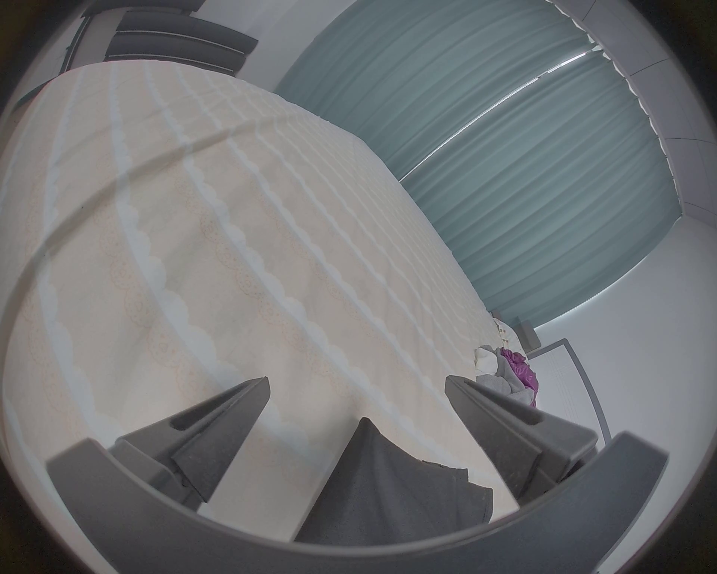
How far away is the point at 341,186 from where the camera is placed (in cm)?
37.5

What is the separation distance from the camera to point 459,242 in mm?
1350

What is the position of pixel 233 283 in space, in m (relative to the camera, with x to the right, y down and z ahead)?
(-0.095, -0.003, 0.132)

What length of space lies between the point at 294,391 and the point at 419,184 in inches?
59.55

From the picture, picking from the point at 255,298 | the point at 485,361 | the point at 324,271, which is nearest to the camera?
the point at 255,298

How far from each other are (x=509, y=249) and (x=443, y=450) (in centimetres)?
152.1

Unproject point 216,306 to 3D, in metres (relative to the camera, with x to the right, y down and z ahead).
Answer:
(-0.098, 0.013, 0.115)

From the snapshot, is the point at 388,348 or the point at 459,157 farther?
the point at 459,157

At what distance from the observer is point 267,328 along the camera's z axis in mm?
136

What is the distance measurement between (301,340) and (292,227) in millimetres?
130

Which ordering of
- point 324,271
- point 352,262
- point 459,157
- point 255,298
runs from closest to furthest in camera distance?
point 255,298 < point 324,271 < point 352,262 < point 459,157

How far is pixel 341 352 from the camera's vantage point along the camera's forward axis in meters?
0.175

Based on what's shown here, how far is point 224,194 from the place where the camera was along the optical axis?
15.8 centimetres

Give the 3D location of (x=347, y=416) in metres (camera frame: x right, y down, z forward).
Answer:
(-0.009, 0.108, 0.144)

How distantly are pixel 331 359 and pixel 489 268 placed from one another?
1591mm

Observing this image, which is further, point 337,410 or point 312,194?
point 312,194

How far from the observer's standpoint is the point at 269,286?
0.508 ft

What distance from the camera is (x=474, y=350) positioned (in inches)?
18.80

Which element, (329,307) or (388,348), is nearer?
(329,307)

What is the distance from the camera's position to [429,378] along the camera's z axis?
0.258 metres

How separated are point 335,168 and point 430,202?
44.68 inches

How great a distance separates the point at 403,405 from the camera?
0.195 metres

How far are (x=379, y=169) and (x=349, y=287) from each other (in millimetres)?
830
